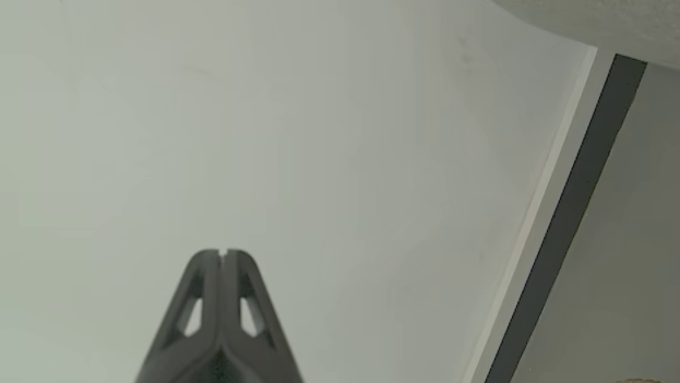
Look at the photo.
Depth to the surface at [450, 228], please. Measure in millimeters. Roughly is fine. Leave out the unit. 667
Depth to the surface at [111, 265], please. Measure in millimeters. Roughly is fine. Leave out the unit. 580
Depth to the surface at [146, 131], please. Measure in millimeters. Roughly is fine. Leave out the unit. 536
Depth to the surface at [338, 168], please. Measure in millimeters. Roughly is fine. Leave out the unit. 603
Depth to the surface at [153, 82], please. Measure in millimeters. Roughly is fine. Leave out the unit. 520
